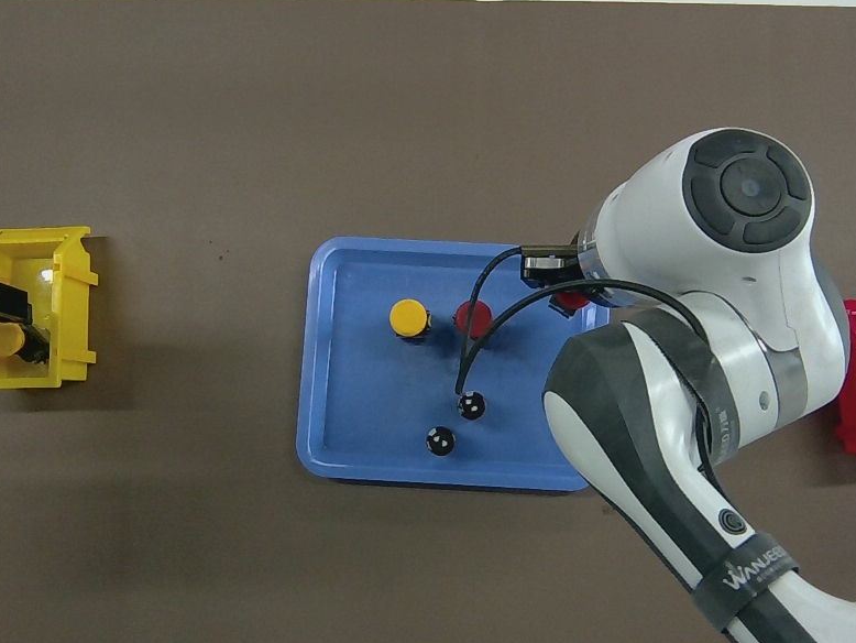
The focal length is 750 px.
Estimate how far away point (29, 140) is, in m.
0.88
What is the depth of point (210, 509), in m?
0.84
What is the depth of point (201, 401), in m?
0.85
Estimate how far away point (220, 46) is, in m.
0.89
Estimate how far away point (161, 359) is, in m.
0.85
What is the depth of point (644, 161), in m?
0.88
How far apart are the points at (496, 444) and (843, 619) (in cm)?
51.7
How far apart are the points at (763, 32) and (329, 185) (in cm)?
54.3
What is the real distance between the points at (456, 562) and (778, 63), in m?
0.69
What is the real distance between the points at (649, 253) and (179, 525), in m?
0.64
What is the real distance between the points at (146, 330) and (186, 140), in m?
0.23
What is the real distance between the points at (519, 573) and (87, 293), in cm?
57.1
